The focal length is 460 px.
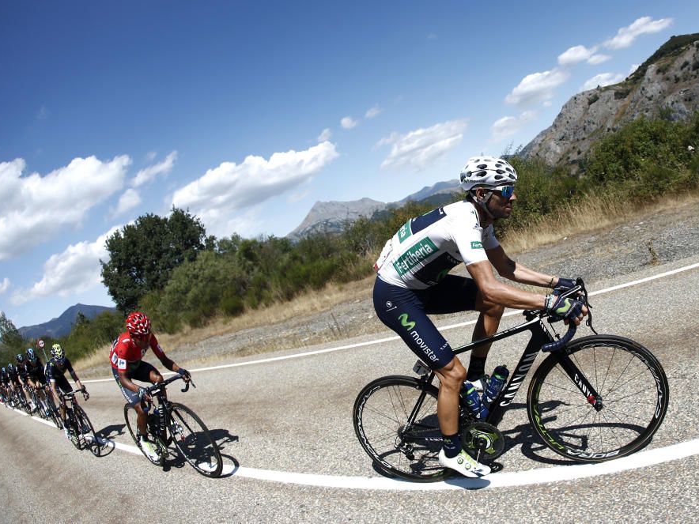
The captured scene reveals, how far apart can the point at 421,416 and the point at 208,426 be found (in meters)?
4.61

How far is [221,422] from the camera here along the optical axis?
24.0 feet

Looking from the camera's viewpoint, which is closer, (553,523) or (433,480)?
(553,523)

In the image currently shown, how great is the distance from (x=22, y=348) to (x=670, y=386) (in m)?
87.1

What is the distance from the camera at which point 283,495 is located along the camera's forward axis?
4315 mm

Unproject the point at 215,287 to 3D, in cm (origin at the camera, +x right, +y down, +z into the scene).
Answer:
(-713, 135, 2424)

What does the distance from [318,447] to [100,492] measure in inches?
137

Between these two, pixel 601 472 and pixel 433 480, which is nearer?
pixel 601 472

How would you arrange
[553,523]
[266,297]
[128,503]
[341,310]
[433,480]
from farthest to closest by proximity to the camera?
[266,297] → [341,310] → [128,503] → [433,480] → [553,523]

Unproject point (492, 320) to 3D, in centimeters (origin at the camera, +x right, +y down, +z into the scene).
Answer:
(115, 47, 374)

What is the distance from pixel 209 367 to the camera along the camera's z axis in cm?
1261

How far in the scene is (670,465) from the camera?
3.02 meters

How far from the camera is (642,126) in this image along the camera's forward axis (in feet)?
52.8

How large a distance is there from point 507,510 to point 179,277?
1069 inches

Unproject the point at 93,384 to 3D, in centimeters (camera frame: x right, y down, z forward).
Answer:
(-1128, 540, 2000)

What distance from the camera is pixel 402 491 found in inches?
149

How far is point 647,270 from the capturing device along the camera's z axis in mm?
8089

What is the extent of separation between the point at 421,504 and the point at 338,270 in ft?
51.8

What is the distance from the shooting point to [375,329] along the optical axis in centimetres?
1015

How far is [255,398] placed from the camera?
7.97 meters

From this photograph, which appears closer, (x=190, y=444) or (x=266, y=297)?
(x=190, y=444)

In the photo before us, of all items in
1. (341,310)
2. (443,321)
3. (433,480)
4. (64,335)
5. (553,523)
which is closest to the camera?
(553,523)

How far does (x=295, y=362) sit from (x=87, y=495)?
13.5ft
